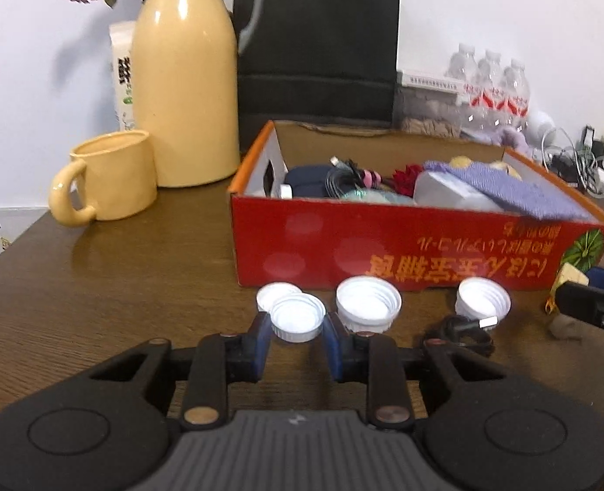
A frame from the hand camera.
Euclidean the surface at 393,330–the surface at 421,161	0.27 m
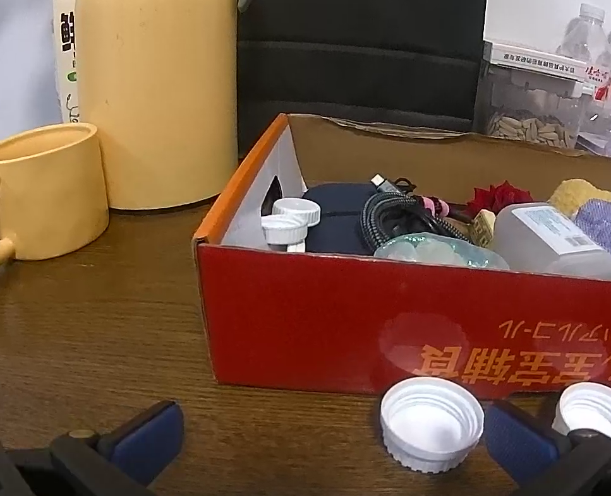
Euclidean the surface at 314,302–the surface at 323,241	0.10 m
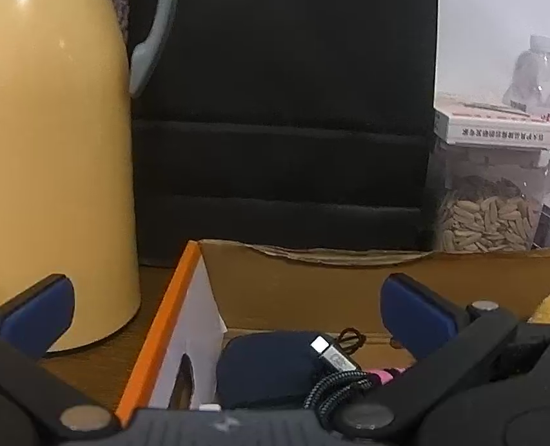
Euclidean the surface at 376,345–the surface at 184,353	0.14 m
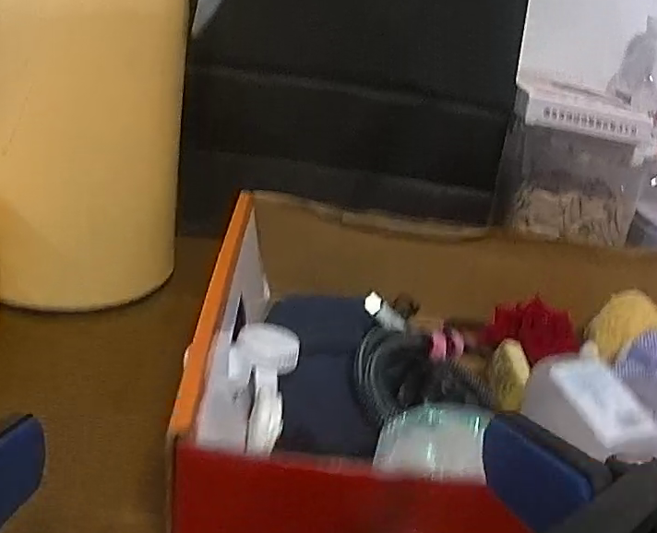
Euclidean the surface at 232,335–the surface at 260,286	0.10 m
